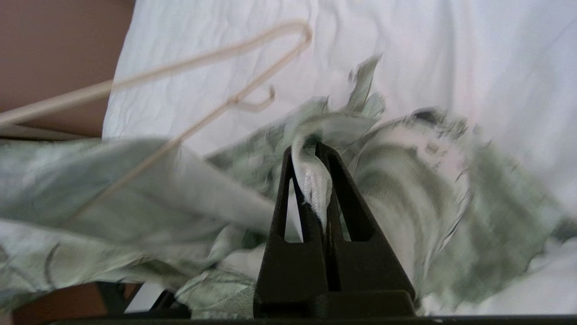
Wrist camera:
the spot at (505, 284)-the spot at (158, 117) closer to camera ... spot at (505, 284)
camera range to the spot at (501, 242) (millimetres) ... 214
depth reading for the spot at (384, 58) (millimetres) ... 306
